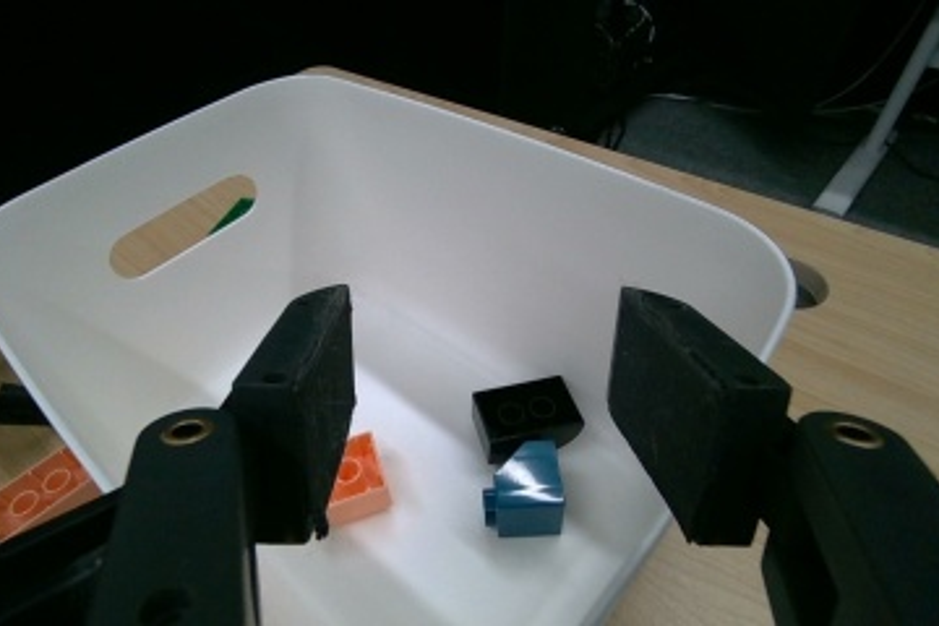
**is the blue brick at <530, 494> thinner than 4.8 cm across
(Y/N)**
Y

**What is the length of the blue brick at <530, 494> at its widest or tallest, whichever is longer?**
Roughly 4.0 cm at its longest.

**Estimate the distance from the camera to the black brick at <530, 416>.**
It's about 27.3 cm away.

